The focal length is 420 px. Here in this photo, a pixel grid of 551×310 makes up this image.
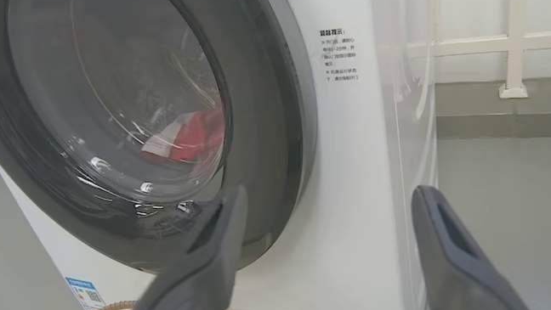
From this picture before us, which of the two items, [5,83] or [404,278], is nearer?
[404,278]

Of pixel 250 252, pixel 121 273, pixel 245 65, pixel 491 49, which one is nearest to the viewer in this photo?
pixel 245 65

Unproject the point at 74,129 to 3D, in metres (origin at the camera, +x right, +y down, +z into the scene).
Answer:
(-0.256, -0.034, 0.552)

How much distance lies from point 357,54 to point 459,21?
30.47 inches

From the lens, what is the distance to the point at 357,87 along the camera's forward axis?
343 mm

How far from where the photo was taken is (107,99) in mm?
581

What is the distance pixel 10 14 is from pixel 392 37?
0.415 meters

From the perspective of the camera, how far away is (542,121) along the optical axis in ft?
2.948

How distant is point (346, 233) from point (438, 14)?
0.754 m

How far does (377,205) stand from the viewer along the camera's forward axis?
396 millimetres

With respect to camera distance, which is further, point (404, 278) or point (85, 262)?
point (85, 262)

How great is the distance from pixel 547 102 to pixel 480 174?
10.25 inches

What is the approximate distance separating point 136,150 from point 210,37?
291mm

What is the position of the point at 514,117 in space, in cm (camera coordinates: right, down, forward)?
(56.2, -8.7, 91.8)

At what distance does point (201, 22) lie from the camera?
13.31 inches

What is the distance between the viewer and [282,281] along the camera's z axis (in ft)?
1.671

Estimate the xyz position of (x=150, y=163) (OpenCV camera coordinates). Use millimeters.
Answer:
(-166, 10, 572)

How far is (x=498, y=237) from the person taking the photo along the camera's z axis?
0.721 meters

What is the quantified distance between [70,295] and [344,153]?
29.16 inches

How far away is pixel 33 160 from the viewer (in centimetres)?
54.1

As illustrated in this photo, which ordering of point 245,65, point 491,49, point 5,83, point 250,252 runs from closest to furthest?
point 245,65
point 250,252
point 5,83
point 491,49

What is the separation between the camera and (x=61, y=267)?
0.717m

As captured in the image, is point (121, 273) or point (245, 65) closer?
point (245, 65)
